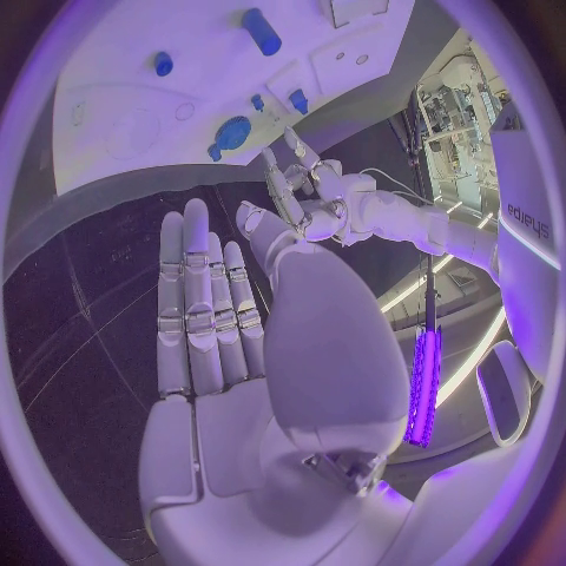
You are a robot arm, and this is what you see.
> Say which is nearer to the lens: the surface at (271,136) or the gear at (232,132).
the gear at (232,132)
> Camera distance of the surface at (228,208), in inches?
about 36.6 in
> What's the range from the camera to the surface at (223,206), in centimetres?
about 92.7 cm
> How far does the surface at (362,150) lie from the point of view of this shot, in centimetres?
about 56.5 cm
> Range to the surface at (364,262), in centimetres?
about 103.3 cm
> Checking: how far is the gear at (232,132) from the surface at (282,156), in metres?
about 0.311 m
